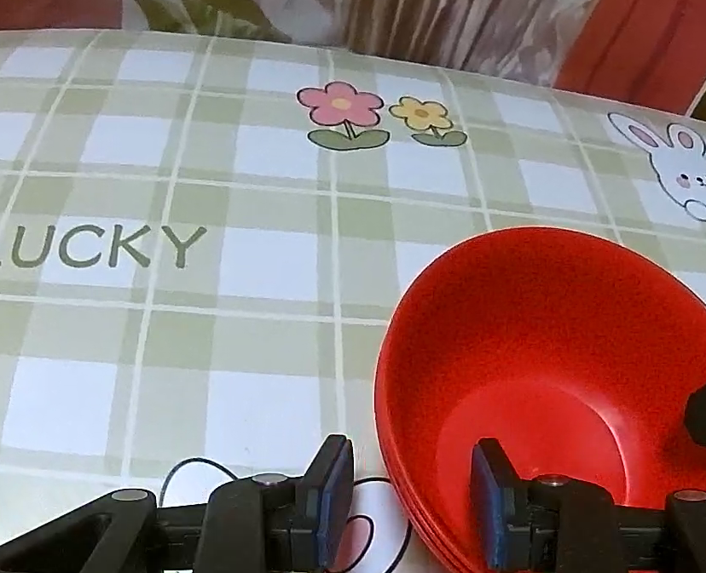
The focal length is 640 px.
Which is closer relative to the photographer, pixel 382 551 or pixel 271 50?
pixel 382 551

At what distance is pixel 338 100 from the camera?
28.3 cm

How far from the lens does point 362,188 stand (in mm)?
250

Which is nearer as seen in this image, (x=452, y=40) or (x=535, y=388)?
(x=535, y=388)

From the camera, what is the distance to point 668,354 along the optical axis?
18.3 centimetres

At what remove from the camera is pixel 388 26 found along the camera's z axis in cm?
34.9

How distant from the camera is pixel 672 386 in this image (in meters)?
0.181

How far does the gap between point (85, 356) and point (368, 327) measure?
0.092 meters

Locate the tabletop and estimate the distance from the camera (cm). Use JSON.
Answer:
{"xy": [78, 339], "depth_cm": 18.7}

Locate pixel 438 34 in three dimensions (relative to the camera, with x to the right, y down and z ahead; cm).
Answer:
(4.8, -14.8, 35.2)

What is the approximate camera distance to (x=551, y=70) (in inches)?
14.36

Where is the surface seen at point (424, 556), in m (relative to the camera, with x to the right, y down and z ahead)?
(0.019, 0.075, 0.165)

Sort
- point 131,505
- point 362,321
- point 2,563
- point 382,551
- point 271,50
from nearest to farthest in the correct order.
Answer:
point 2,563
point 131,505
point 382,551
point 362,321
point 271,50

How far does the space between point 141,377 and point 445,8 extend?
0.875 ft

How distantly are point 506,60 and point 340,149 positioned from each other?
0.162 meters

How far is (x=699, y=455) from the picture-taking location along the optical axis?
0.551 feet

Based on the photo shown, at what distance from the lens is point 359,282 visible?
221mm

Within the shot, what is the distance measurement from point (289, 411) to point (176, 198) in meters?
0.094
